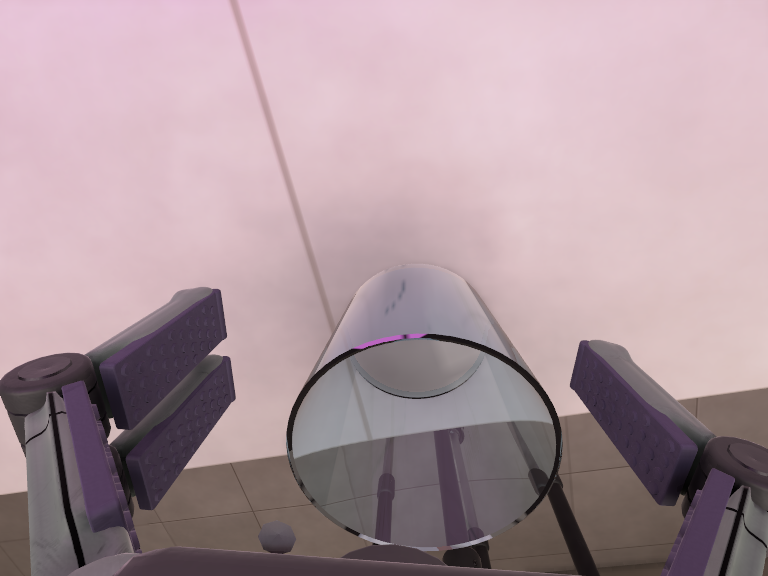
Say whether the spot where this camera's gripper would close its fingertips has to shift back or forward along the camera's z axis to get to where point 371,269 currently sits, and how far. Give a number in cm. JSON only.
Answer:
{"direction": "forward", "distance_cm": 6.5}

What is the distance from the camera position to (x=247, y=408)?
0.232 metres

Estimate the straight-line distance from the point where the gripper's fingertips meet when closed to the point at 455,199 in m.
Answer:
0.088

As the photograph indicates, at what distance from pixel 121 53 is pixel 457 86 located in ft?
0.498

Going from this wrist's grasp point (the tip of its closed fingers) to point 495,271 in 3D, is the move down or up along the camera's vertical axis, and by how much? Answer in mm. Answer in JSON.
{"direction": "up", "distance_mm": 32}

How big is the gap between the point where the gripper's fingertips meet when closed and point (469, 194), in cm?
9.2

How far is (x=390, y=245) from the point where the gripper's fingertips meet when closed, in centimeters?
7.5

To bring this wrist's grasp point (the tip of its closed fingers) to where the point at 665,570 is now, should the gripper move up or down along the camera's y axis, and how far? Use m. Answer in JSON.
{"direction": "down", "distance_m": 0.023}

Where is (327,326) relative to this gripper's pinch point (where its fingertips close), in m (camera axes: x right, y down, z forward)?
(-0.037, -0.002, 0.078)

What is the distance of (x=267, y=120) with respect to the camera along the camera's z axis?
0.174m

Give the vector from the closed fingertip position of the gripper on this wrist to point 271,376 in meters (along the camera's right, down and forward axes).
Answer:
(-0.072, 0.030, 0.092)

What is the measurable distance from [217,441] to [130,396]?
18.1 cm

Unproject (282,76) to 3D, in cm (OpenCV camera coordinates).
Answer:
(-4.6, -9.5, 16.7)

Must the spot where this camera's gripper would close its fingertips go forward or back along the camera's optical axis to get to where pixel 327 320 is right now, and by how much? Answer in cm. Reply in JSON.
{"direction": "forward", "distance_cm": 7.7}

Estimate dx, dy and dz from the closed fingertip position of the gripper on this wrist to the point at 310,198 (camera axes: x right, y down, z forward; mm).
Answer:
(-42, -68, 54)

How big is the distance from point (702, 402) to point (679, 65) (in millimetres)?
1423

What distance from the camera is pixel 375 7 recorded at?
0.156 m

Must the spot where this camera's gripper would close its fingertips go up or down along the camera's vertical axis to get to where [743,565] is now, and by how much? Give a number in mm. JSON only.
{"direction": "down", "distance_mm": 22}

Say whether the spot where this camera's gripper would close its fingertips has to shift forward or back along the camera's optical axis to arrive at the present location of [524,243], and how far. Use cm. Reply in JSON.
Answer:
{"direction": "forward", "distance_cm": 5.6}

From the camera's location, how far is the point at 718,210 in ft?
0.576
